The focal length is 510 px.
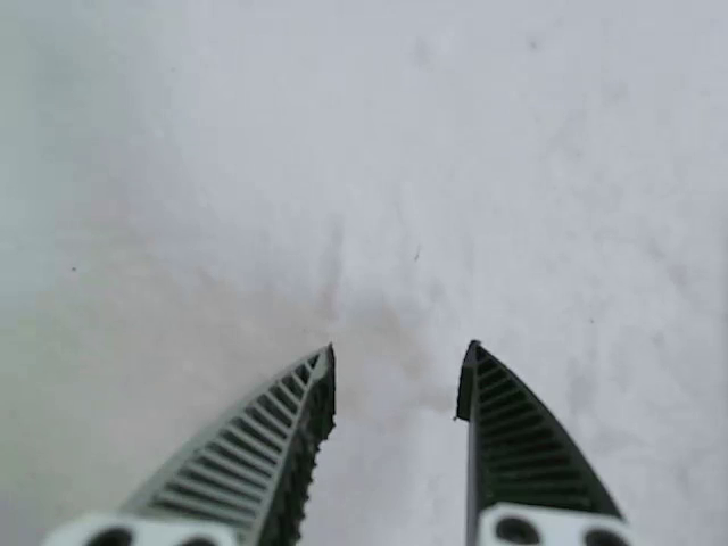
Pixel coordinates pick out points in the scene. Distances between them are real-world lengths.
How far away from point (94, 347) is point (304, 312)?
6.4 centimetres

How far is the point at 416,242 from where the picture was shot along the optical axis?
5.61 inches

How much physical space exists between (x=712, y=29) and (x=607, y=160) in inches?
1.71

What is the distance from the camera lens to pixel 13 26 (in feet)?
0.508

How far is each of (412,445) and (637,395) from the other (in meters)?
0.061

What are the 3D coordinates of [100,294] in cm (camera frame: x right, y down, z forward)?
(-7.8, 0.6, 15.3)

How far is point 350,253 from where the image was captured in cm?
14.5

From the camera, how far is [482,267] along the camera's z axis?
14.1 centimetres

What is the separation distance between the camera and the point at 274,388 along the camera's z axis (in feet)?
0.360

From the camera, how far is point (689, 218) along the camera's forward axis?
0.442 feet

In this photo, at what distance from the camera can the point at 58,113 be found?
0.154 metres

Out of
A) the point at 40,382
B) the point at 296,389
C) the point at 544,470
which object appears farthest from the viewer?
the point at 40,382

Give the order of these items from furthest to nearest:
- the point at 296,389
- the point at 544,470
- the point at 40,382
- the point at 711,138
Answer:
the point at 40,382, the point at 711,138, the point at 296,389, the point at 544,470

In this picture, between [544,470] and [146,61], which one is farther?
[146,61]

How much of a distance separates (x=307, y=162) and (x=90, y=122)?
0.219 feet

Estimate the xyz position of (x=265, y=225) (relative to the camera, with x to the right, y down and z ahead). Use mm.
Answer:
(-28, -14, 147)

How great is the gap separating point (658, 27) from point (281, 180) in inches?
4.26

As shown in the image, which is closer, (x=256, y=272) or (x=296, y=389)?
(x=296, y=389)

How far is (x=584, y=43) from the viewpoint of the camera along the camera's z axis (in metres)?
0.137

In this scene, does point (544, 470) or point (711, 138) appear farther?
point (711, 138)

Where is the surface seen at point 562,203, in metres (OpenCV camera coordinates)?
(0.053, -0.019, 0.138)

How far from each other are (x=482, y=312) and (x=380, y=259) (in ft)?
0.104

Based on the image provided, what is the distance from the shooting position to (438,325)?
0.467 ft
